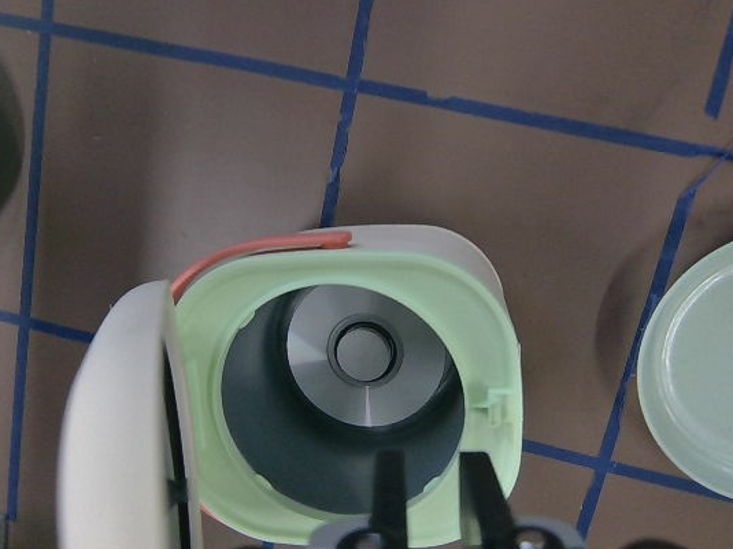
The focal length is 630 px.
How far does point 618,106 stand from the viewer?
0.421 meters

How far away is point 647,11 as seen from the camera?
404mm

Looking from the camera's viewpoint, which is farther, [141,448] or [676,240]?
[676,240]

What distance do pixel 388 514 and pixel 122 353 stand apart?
154mm

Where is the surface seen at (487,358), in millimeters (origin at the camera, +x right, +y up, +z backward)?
(57, -39, -297)

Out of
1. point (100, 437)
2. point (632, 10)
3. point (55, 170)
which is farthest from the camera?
point (55, 170)

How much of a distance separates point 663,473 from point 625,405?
0.200 ft

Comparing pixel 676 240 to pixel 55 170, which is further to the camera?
pixel 55 170

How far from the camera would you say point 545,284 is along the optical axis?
0.457 metres

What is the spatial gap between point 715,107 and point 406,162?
0.692 feet

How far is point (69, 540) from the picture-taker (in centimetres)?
21.8

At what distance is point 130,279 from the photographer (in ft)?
1.711

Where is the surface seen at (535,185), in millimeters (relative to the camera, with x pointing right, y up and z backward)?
(119, 63, -443)

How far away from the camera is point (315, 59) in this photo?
1.481 ft

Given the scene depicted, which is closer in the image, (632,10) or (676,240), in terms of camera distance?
(632,10)

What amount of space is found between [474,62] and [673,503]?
36.0 cm

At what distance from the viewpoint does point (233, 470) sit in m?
0.351

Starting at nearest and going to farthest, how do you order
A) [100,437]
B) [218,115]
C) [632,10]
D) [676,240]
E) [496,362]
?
1. [100,437]
2. [496,362]
3. [632,10]
4. [676,240]
5. [218,115]

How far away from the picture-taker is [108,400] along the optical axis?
233 mm

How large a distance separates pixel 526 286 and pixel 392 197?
0.118 m

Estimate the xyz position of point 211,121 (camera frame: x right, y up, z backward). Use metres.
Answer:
(-0.116, 0.115, -0.477)

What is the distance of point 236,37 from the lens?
1.504 feet

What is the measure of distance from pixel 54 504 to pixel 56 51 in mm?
393
